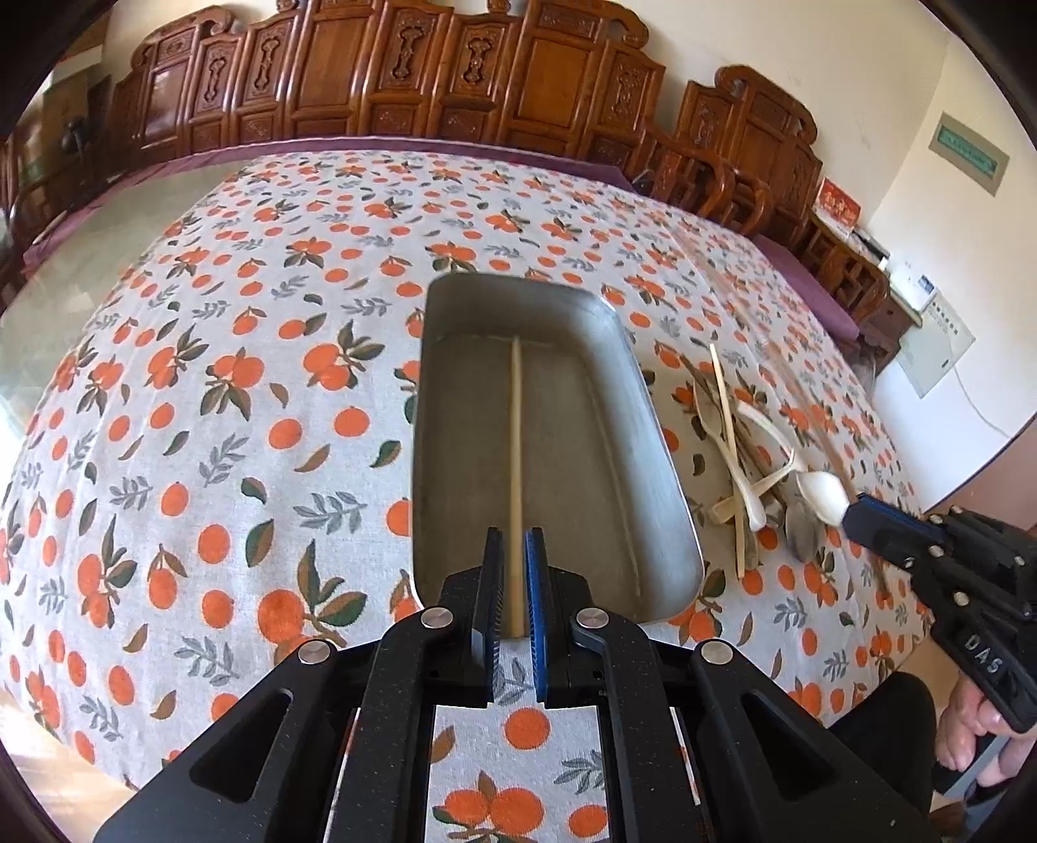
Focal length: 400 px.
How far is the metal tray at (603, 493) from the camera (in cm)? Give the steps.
True span ≈ 13.7 cm
Edges: (415, 436), (669, 457)
Apparent span = √((669 - 415)² + (457 - 436)²) = 255 px
Distance = focal length · true span / apparent span = 400 · 13.7 / 255 = 21.5 cm
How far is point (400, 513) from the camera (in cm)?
19.4
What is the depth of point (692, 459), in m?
0.263
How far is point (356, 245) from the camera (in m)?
0.321
